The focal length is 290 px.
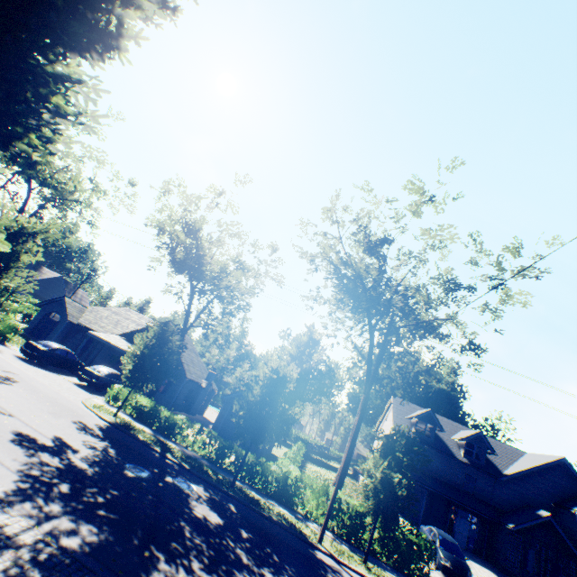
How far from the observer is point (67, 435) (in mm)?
11539

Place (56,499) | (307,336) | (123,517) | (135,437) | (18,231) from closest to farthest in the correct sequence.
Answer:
(56,499) < (123,517) < (18,231) < (135,437) < (307,336)

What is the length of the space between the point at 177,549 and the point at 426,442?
97.0 feet

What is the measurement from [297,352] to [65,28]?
6115 cm

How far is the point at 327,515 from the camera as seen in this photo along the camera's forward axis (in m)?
13.6

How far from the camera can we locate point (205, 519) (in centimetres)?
1034

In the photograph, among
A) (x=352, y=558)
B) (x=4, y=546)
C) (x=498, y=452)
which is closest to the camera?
(x=4, y=546)

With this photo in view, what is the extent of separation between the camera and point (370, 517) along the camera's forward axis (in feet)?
46.7

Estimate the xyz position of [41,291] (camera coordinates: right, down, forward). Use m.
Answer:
(-66.24, 0.85, 77.50)

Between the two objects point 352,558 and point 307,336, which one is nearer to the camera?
point 352,558

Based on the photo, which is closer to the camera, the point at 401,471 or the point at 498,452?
the point at 401,471

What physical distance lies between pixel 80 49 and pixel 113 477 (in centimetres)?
1299

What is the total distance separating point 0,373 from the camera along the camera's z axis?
14891 millimetres

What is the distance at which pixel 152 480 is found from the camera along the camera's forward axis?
37.5 ft

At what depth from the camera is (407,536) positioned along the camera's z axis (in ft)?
50.8

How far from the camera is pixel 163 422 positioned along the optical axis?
1892 centimetres

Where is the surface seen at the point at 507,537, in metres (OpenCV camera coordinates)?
(18.61, 21.22, 24.56)

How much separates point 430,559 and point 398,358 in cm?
1393

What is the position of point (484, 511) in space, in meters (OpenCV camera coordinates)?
(17.99, 20.47, 26.47)

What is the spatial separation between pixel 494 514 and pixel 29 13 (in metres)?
41.1

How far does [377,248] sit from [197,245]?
12.8m

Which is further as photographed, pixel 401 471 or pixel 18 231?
pixel 401 471

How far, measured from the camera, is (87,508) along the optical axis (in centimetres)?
776
